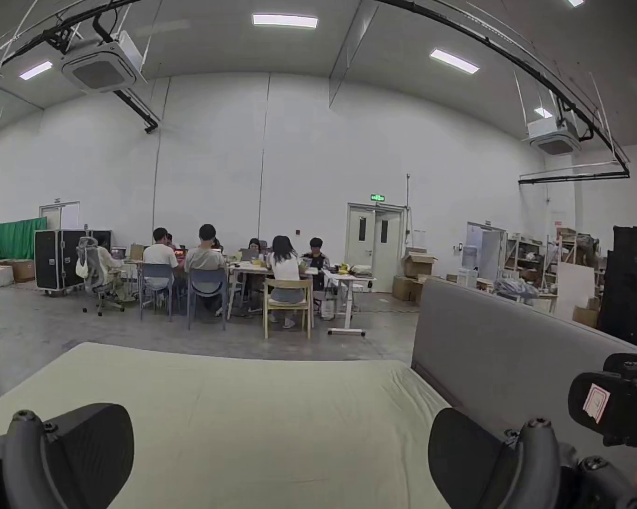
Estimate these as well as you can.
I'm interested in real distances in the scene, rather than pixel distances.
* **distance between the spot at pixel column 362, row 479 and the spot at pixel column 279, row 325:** 2986 mm
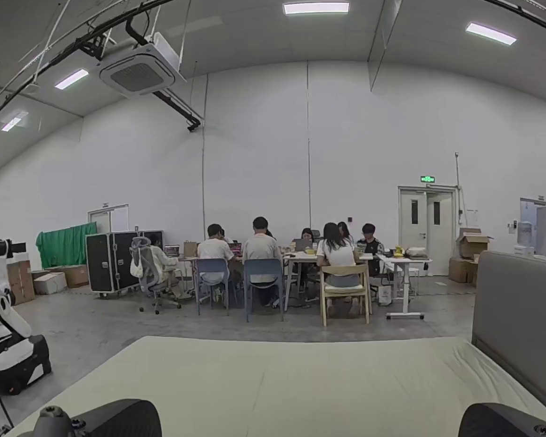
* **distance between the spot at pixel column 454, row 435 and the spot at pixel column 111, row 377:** 1417 mm
